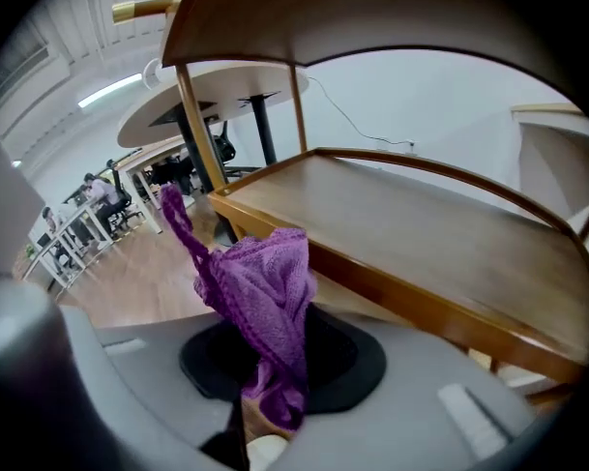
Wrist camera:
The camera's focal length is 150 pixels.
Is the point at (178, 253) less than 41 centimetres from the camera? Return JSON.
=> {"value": false}
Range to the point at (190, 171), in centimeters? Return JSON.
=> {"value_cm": 146.7}
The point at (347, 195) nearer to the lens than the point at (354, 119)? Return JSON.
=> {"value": true}
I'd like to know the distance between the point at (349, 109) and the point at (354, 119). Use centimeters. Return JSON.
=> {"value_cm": 7.7}
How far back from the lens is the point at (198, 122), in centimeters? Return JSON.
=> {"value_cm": 15.0}
